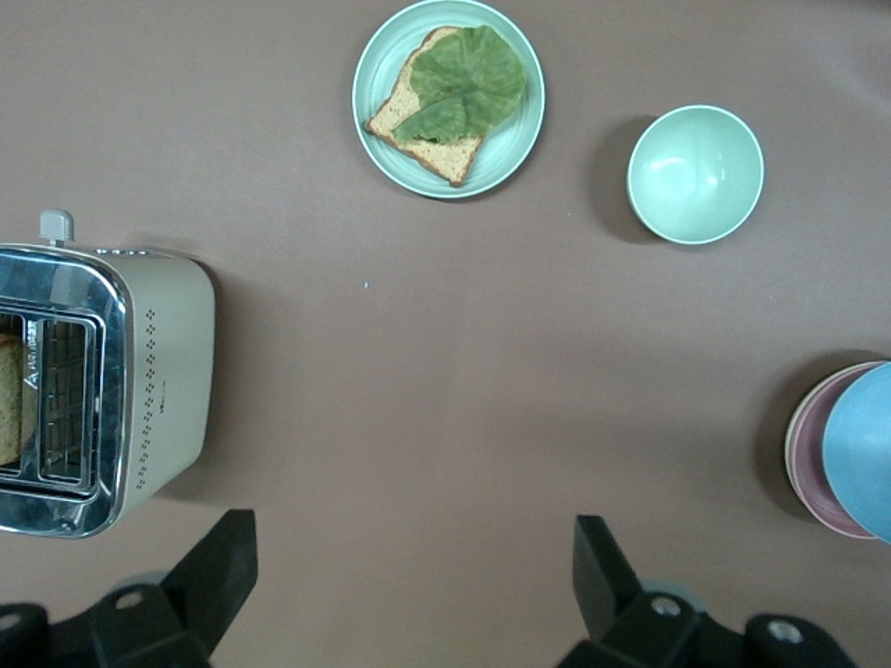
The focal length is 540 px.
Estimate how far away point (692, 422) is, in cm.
62.3
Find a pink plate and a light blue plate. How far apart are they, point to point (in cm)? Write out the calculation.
Pink plate: pixel (805, 469), depth ≈ 58.8 cm
Light blue plate: pixel (400, 35), depth ≈ 56.1 cm
Offset in the image plane ≈ 63.9 cm
Depth offset = 58.8 − 56.1 = 2.7 cm
Distance = √(offset in the image plane² + depth offset²) = √(63.9² + 2.7²) = 64.0 cm
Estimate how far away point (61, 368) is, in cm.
47.2
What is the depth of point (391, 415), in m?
0.63
